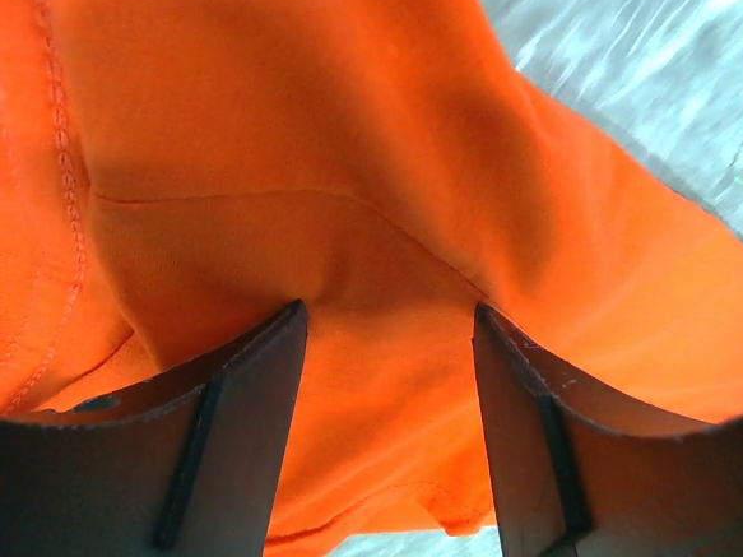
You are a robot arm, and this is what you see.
### How far forward must the end effector still travel before its fingertips draw even with the orange cloth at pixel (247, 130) in cm?
About 1.2 centimetres.

### You're trying to reach the orange cloth. Move left or right?
Left.

